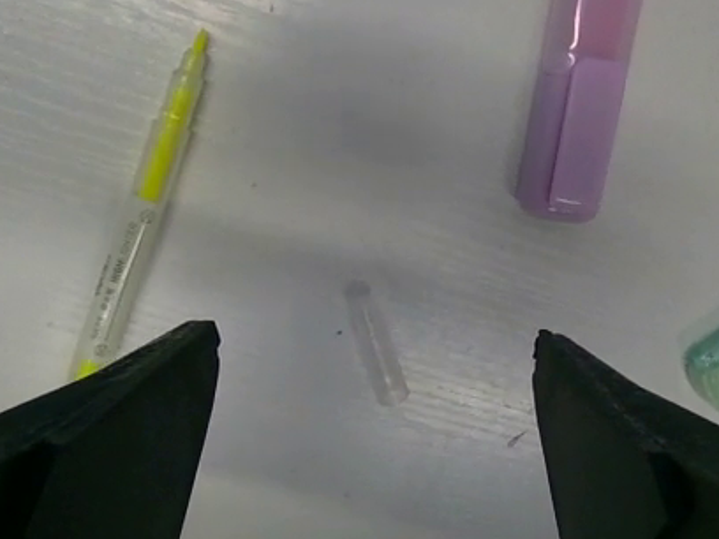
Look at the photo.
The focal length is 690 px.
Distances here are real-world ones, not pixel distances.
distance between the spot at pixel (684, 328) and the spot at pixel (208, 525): 16.5 cm
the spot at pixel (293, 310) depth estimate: 20.3 cm
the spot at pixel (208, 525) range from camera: 22.0 cm
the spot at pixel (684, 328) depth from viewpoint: 21.9 cm
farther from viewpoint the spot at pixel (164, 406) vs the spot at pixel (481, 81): the spot at pixel (481, 81)
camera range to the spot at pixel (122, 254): 19.1 cm
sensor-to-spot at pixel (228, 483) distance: 21.7 cm
